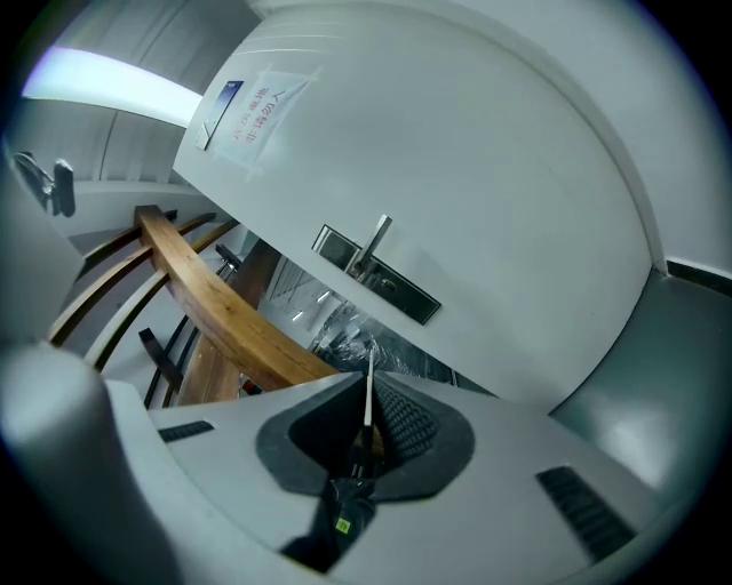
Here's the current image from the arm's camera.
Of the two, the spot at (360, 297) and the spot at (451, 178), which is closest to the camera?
The spot at (451, 178)
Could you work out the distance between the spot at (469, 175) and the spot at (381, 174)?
19.0 centimetres
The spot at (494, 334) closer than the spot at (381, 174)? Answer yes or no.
No
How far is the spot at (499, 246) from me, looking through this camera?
32.7 centimetres
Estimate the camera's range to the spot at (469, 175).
29.7 centimetres
